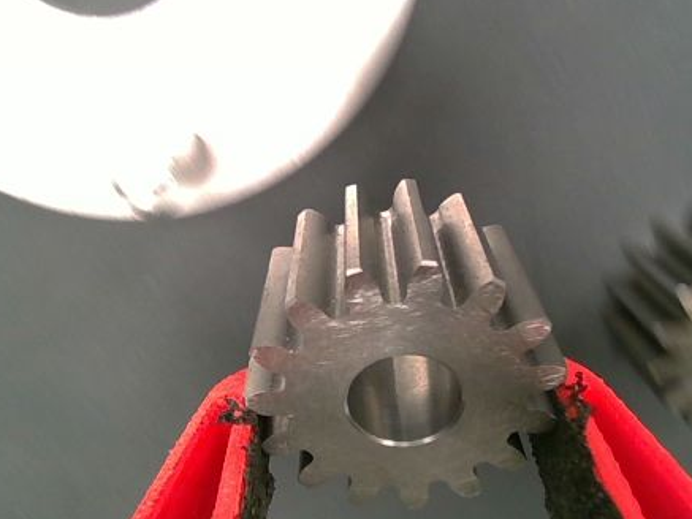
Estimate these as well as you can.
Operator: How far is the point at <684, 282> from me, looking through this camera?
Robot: 14.3 cm
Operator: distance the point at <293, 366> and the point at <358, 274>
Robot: 1.5 cm
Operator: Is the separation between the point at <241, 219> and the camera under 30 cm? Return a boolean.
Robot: true
